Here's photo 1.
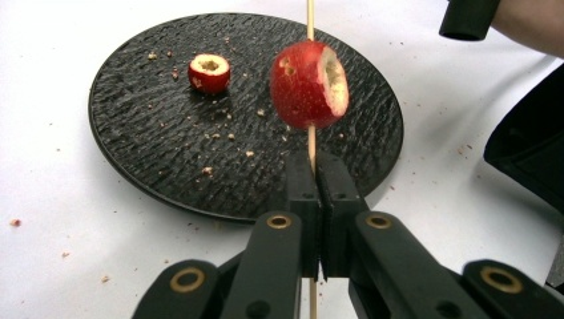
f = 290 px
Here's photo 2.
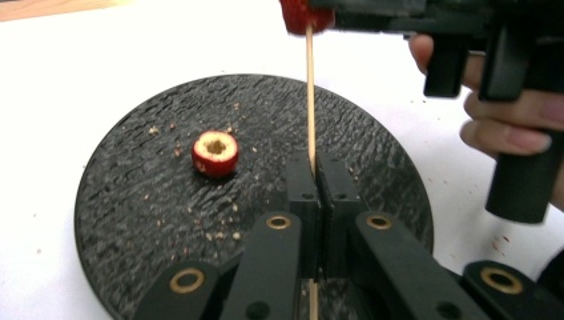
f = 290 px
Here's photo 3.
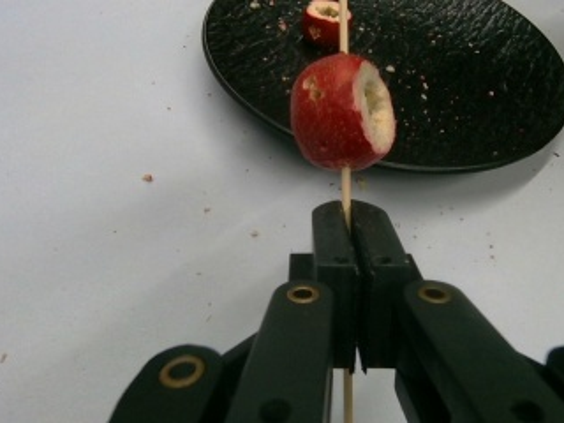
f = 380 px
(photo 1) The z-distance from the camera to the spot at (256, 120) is 20.2 cm.
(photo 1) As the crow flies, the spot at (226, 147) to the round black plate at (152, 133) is 4.5 cm.
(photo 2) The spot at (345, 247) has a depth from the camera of 7.7 cm.
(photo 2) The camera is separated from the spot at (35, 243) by 15.4 cm.
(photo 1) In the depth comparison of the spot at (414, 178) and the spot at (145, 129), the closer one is the spot at (145, 129).
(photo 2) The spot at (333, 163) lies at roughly 9.5 cm from the camera.
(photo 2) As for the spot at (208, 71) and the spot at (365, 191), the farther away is the spot at (208, 71).
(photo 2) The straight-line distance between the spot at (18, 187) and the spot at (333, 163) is 19.3 cm.
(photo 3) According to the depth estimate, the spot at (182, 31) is 24.7 cm from the camera.
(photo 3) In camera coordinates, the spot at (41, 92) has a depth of 20.7 cm.
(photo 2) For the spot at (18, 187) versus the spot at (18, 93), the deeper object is the spot at (18, 93).
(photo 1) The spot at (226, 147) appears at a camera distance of 18.0 cm.
